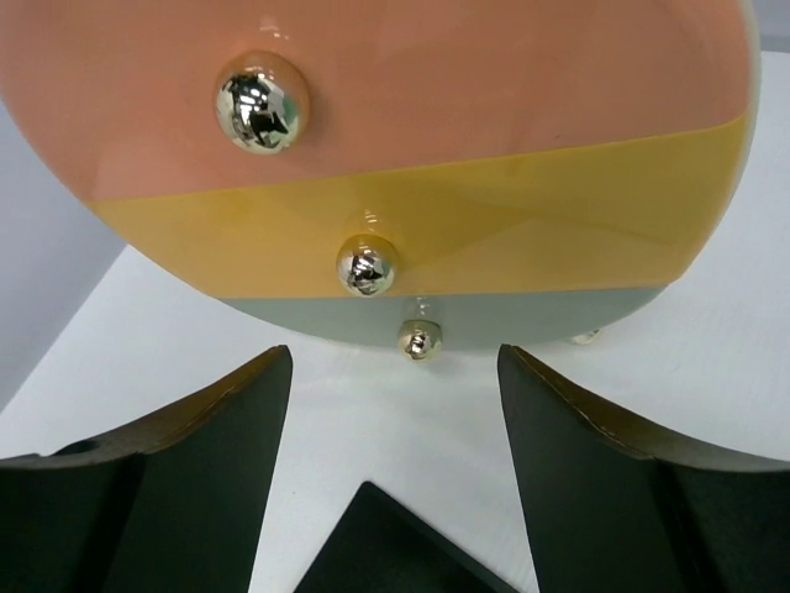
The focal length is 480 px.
[request] Suppose the frame gets spun around a half turn. Would the metal knob at (262, 92) then be to the right or left of the chrome knob at (417, 336)?
[reply] right
[request] A gripper sweeps horizontally across the image from the right edge to the left edge. Which does it pass first, the chrome knob at (417, 336) or the metal knob at (262, 92)?
[reply] the chrome knob
